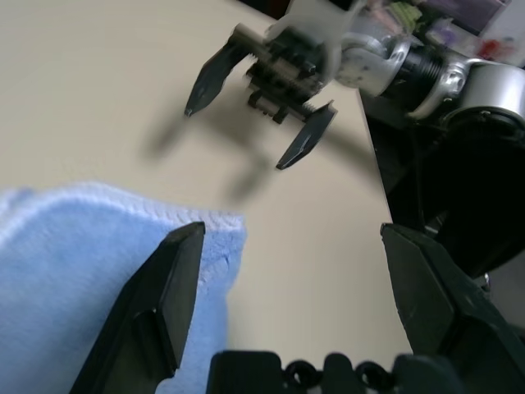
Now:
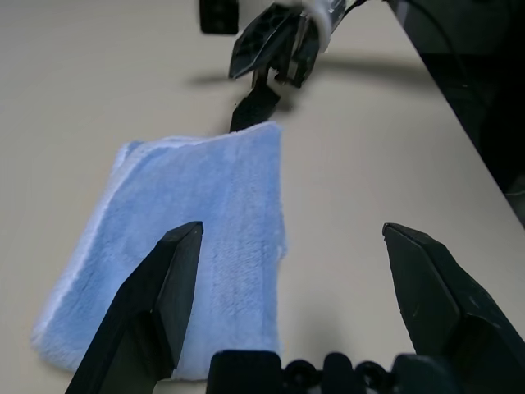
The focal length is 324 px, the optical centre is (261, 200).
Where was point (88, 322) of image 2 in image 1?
out of view
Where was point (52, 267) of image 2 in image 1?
out of view
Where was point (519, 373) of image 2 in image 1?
on the gripper
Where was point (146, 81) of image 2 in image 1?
[34, 98]
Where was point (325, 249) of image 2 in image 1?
out of view
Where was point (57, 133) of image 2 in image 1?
out of view
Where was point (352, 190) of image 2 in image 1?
hidden
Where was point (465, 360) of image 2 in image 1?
on the gripper
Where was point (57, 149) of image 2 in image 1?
out of view
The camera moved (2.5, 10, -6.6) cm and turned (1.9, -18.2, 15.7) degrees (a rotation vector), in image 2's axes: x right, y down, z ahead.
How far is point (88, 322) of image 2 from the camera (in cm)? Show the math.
In image 1: out of view, so can't triangulate
Depth ≈ 15.7 cm
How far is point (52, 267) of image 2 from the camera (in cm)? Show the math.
In image 1: out of view, so can't triangulate
Depth ≈ 18.9 cm
